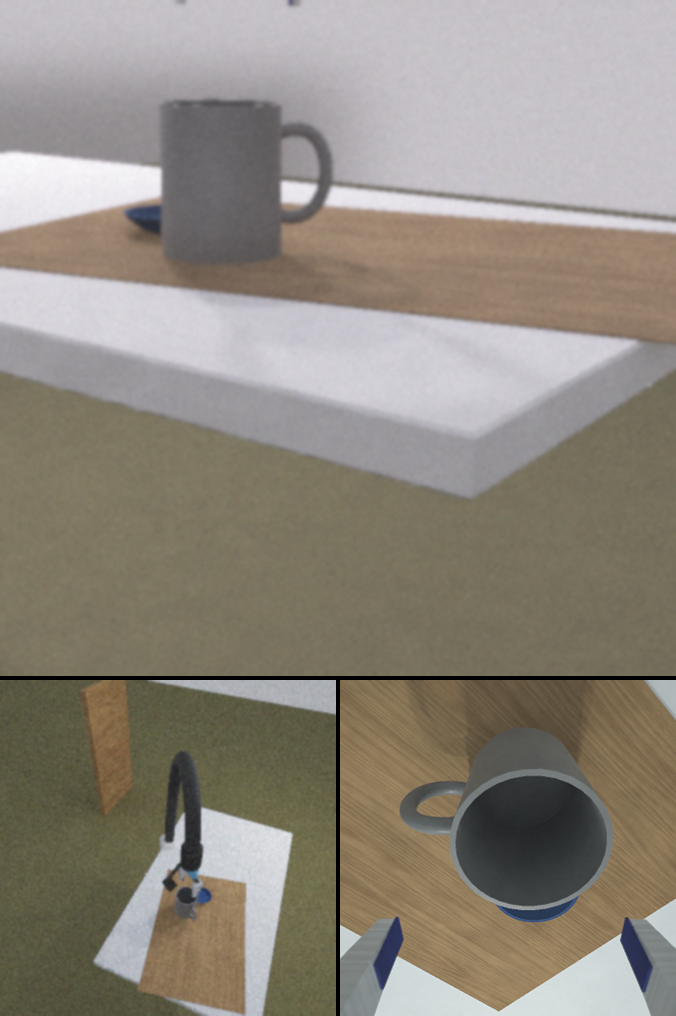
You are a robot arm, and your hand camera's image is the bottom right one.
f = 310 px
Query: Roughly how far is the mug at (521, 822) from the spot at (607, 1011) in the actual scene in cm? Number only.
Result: 29.4
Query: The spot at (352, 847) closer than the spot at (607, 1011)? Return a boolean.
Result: True
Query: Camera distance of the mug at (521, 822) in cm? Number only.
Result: 25.6
